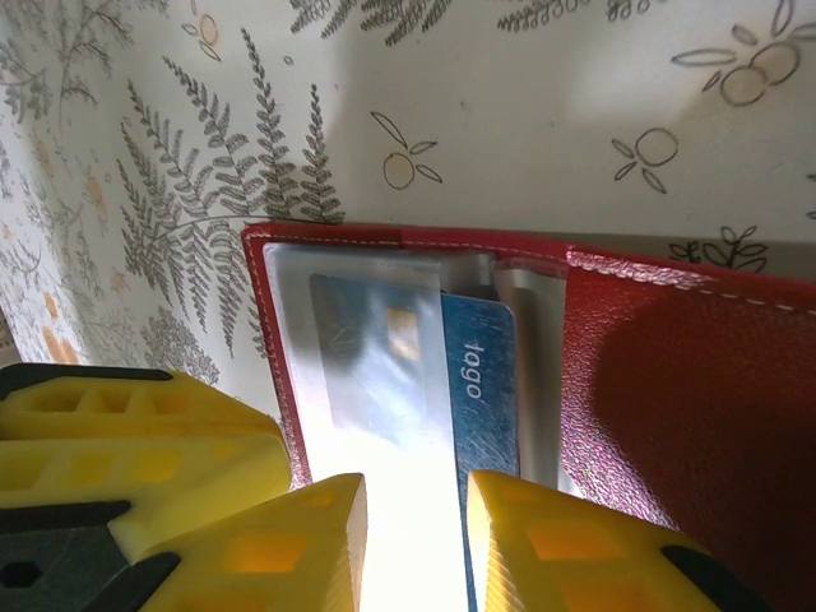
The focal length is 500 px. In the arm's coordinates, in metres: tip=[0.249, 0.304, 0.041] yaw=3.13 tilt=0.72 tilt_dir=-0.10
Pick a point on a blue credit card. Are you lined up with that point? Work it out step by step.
Blue credit card: pixel (480, 328)
Spot straight below the gripper: (475, 445)
Offset right in the picture ≈ 0.001 m
Offset up in the picture ≈ 0.028 m
Picture right, in the arm's axes = (cos(yaw), sin(yaw)) = (cos(3.13), sin(3.13)) = (-1.000, 0.012)
Picture up, in the arm's axes = (-sin(yaw), cos(yaw)) = (-0.012, -1.000)
Move = offset right * picture right + offset up * picture up = 0.001 * (-1.000, 0.012) + 0.028 * (-0.012, -1.000) = (-0.001, -0.028) m
Goal = tip + move = (0.249, 0.304) + (-0.001, -0.028) = (0.248, 0.276) m
Length of the move = sqrt((-0.001)^2 + (-0.028)^2) = 0.028 m
Lined up (within 0.02 m)? 0.028 >= 0.02, so no
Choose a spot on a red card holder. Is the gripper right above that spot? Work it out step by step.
Red card holder: pixel (690, 366)
Spot straight below the gripper: (475, 445)
Offset right in the picture ≈ 0.036 m
Offset up in the picture ≈ 0.030 m
Picture right, in the arm's axes = (cos(yaw), sin(yaw)) = (cos(3.13), sin(3.13)) = (-1.000, 0.012)
Picture up, in the arm's axes = (-sin(yaw), cos(yaw)) = (-0.012, -1.000)
Move = offset right * picture right + offset up * picture up = 0.036 * (-1.000, 0.012) + 0.030 * (-0.012, -1.000) = (-0.036, -0.030) m
Goal = tip + move = (0.249, 0.304) + (-0.036, -0.030) = (0.213, 0.274) m
Length of the move = sqrt((-0.036)^2 + (-0.030)^2) = 0.047 m
Lined up (within 0.02 m)? 0.047 >= 0.02, so no
